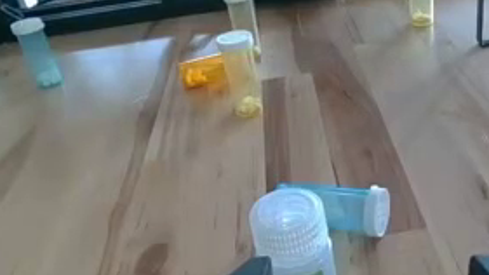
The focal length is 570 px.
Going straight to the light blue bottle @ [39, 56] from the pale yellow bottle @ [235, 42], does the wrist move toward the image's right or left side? Left
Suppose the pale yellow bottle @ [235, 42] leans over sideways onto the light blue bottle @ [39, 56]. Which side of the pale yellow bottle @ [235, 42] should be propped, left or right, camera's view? Left
